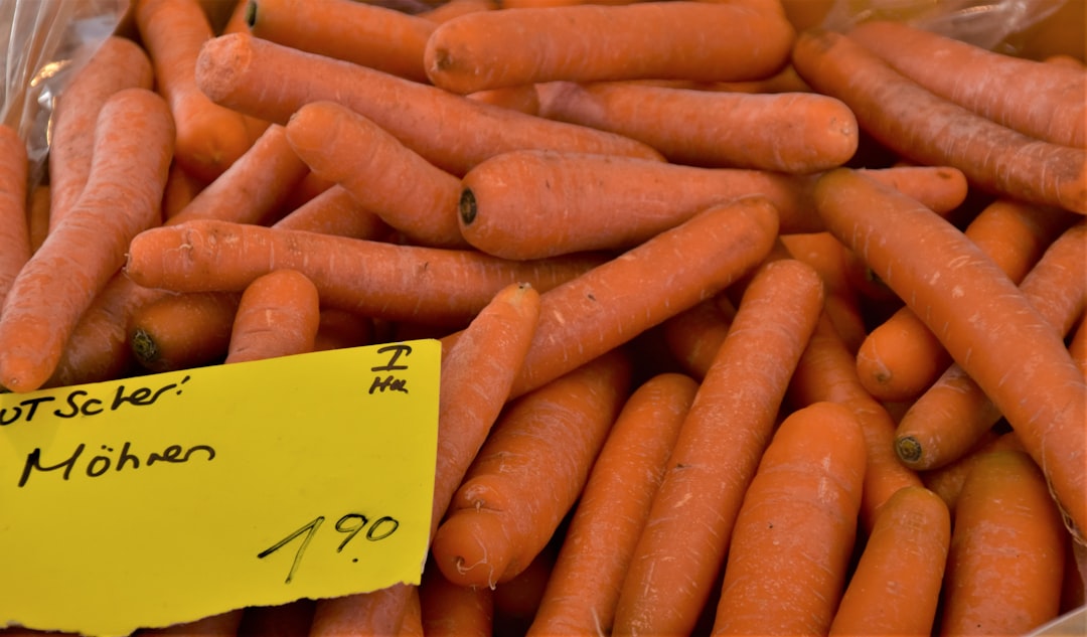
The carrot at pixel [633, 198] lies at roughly 53 cm from the camera.
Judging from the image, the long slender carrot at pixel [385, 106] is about 17 cm long.
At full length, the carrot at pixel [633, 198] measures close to 17 cm.
